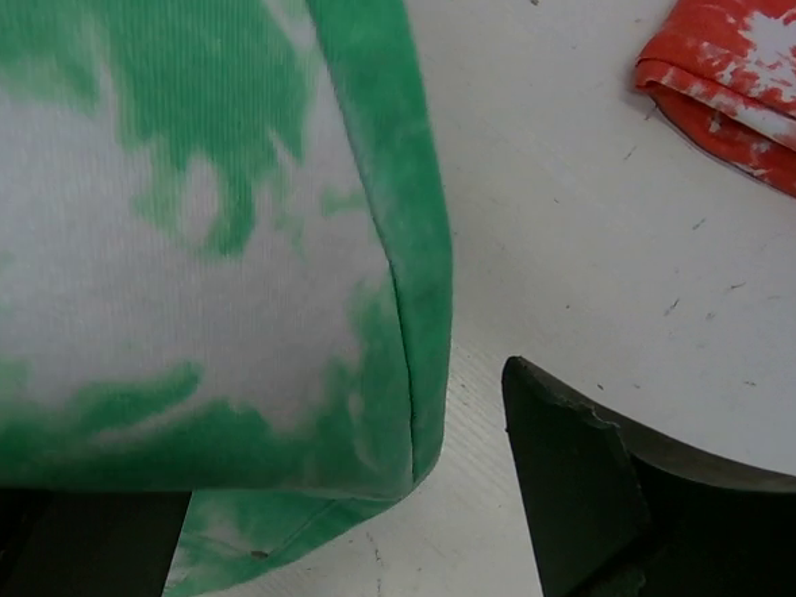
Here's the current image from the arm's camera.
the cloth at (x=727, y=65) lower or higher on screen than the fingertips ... higher
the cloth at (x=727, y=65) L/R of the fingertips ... right
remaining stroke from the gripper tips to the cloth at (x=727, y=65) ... 9.1in
